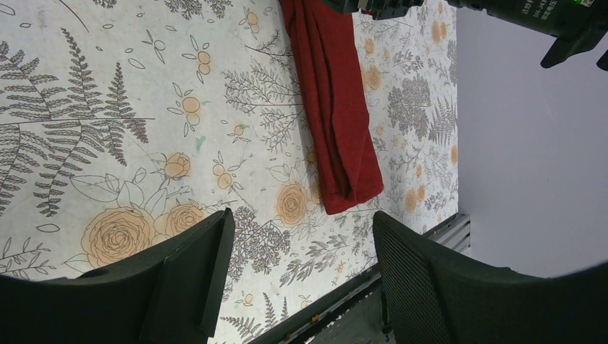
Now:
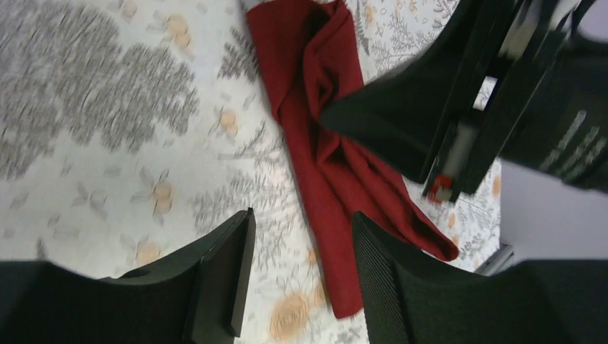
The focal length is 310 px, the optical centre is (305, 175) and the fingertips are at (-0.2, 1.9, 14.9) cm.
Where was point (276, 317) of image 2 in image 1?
[281, 199]
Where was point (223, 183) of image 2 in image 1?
[247, 68]
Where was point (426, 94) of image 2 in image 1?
out of view
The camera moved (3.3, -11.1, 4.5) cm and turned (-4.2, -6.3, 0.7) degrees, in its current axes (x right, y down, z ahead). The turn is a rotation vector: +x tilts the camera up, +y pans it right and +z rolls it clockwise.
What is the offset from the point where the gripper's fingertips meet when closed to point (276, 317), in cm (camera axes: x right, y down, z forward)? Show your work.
Match in image 1: (281, 199)
Lens distortion: small
With the camera's turn undone = (281, 199) rotated by (4.2, 6.3, -0.7) degrees = (315, 176)
Shift in y = 176 - 317 = -141 px
Pixels from centre = 176 - 175 = 1 px
Depth = (focal length × move down - pixels from centre × move ahead) / shift = (310 × (-11.1) - 1 × 4.5) / (-141) = (-3441 - 4.5) / (-141) = -3445.5 / (-141) = 24.4 cm
Right of the camera = (x - centre x) × depth / focal length = (276 - 305) × 24.4 / 310 = -2.3 cm
Down from the camera = (y - centre y) × depth / focal length = (317 - 175) × 24.4 / 310 = 11.2 cm
From the fingertips = (right, down, depth) - fingertips = (-2.3, 11.2, 24.4) - (-0.2, 1.9, 14.9) = (-2.1, 9.3, 9.5) cm
Is that point where the fingertips would close? no
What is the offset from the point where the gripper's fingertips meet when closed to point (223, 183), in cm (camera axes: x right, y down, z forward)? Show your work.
Match in image 1: (247, 68)
Lens distortion: small
With the camera's turn undone = (247, 68) rotated by (4.2, 6.3, -0.7) degrees = (279, 44)
Shift in y = 44 - 183 = -139 px
Pixels from centre = 44 - 175 = -131 px
Depth = (focal length × move down - pixels from centre × move ahead) / shift = (310 × (-11.1) - (-131) × 4.5) / (-139) = (-3441 - (-589.5)) / (-139) = -2851.5 / (-139) = 20.5 cm
Right of the camera = (x - centre x) × depth / focal length = (223 - 305) × 20.5 / 310 = -5.4 cm
Down from the camera = (y - centre y) × depth / focal length = (183 - 175) × 20.5 / 310 = 0.5 cm
From the fingertips = (right, down, depth) - fingertips = (-5.4, 0.5, 20.5) - (-0.2, 1.9, 14.9) = (-5.2, -1.4, 5.6) cm
Is that point where the fingertips would close? no
